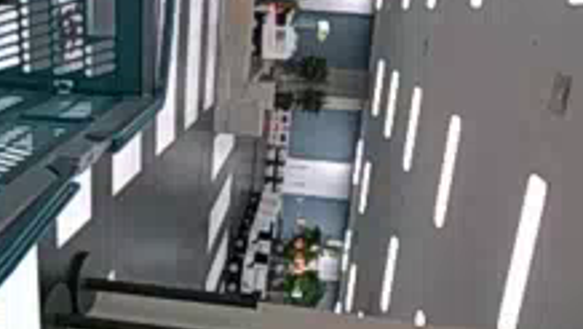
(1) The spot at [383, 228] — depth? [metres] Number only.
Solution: 9.89
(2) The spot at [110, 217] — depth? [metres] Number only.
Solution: 3.20
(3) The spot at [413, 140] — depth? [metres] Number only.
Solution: 8.53
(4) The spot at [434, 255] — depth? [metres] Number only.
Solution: 6.74
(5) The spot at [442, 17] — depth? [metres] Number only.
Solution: 7.66
